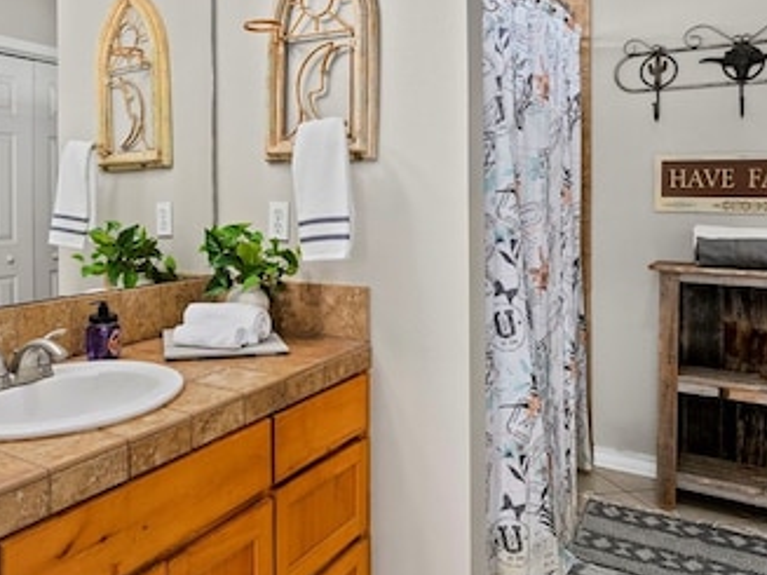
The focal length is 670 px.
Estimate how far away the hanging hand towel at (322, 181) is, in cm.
179.1
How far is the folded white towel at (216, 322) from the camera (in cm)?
172.2
